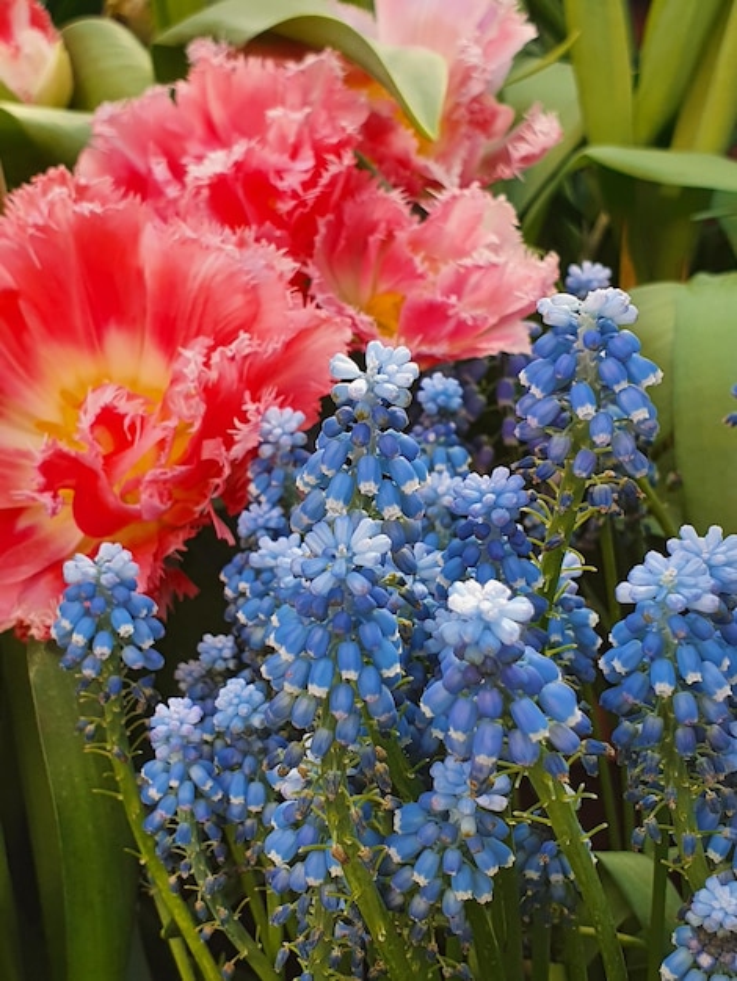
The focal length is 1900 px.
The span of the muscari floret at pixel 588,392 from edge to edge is 26 millimetres.
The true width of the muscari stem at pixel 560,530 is 5 millimetres.
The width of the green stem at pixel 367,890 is 5 millimetres.
